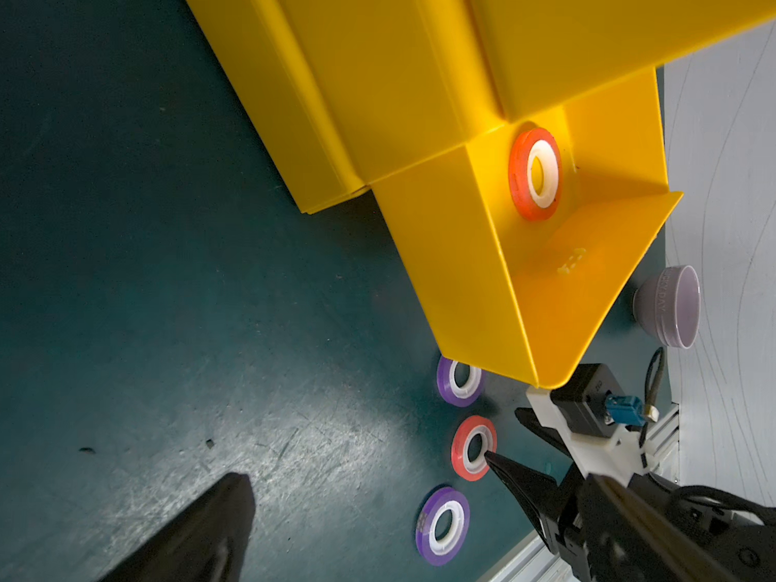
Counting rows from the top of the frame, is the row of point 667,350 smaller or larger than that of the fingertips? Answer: smaller
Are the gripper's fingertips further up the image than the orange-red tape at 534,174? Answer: no
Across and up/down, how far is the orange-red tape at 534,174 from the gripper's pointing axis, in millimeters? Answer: 80 to the right; 52 up
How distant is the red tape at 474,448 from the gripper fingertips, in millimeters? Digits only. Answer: 231
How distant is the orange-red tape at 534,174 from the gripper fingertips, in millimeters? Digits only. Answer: 215
